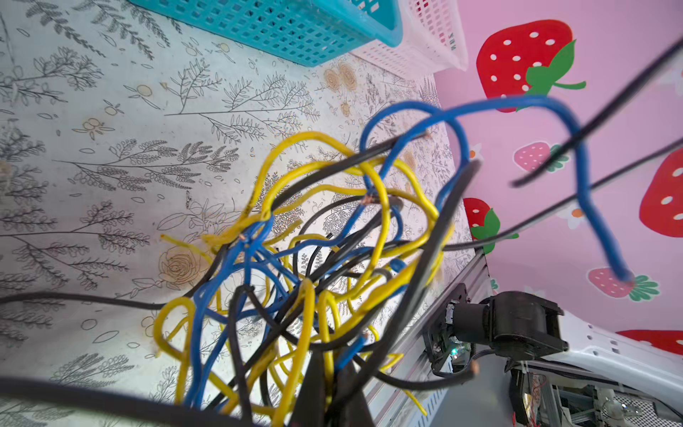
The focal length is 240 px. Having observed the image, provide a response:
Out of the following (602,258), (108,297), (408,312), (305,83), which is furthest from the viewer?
(602,258)

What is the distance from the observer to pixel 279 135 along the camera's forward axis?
0.250 m

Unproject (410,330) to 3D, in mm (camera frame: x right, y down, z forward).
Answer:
(120, 151, 364)

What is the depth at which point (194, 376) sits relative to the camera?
94mm

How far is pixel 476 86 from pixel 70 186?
76.4 cm

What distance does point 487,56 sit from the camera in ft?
1.904

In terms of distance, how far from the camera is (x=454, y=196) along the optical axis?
6.9cm

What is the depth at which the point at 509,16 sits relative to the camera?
0.541 m

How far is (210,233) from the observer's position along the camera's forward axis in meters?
0.190

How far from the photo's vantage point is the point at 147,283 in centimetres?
16.0

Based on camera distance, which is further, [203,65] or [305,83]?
[305,83]

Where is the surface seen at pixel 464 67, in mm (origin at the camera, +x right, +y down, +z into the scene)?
(229, -252, 411)

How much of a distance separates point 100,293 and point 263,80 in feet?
0.710

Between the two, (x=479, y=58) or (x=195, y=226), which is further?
(x=479, y=58)

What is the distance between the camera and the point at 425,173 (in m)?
0.485

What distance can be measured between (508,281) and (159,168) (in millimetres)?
785

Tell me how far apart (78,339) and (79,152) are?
0.104 meters

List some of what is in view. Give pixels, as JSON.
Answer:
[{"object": "cables", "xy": [308, 317]}]
